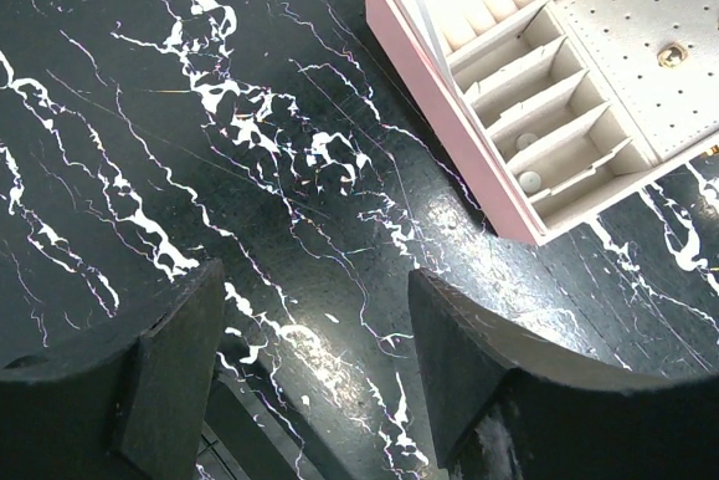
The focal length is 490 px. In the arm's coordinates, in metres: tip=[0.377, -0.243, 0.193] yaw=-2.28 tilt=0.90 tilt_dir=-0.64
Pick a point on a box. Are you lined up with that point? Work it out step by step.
Box: pixel (558, 69)
Going straight down, the gripper lands at: (342, 251)
Error right in the image ≈ 0.118 m
Error up in the image ≈ 0.103 m
Image right, in the arm's axes = (cos(yaw), sin(yaw)) = (cos(-2.28), sin(-2.28)) = (-0.651, -0.759)
Image up, in the arm's axes = (-sin(yaw), cos(yaw)) = (0.759, -0.651)
Move = error right * image right + error up * image up = 0.118 * (-0.651, -0.759) + 0.103 * (0.759, -0.651) = (0.001, -0.157) m
Goal = tip + move = (0.377, -0.243) + (0.001, -0.157) = (0.378, -0.400) m
Distance to move = sqrt(0.001^2 + (-0.157)^2) = 0.157 m
Lined up (within 0.02 m)? 0.157 >= 0.02, so no
